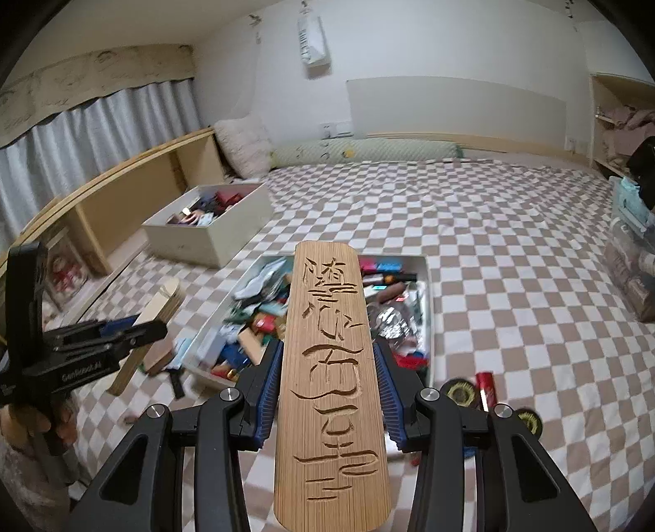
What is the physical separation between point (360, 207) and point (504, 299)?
45.1 centimetres

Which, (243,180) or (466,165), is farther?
(243,180)

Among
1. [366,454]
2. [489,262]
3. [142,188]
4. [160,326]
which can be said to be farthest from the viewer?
[142,188]

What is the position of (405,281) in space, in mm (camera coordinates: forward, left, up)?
(390, -123, -24)

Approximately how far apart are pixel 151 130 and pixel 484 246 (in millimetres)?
1419

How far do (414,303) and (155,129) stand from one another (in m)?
1.36

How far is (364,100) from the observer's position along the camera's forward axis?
102.8 centimetres

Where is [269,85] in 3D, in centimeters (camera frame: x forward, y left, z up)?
(106.4, 30.0, 94.5)

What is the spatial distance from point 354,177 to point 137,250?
2.652ft

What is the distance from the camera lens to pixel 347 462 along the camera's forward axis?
0.07 m

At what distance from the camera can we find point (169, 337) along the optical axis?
13.82 inches

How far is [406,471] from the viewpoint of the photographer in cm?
18.1

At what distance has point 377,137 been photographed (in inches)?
44.06

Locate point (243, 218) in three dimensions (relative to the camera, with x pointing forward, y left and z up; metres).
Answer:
(0.614, 0.213, 0.123)

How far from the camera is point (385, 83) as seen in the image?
949 millimetres

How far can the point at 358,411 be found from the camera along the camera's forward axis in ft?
0.26

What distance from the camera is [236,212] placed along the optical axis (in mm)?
586

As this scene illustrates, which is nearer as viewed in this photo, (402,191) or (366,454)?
(366,454)

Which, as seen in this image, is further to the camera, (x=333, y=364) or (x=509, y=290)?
(x=509, y=290)

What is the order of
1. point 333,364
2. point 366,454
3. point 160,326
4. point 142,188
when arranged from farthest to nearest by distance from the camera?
point 142,188 > point 160,326 > point 333,364 > point 366,454

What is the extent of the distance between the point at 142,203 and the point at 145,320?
1004 mm

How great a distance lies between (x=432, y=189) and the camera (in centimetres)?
72.3

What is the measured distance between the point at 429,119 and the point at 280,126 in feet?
2.47
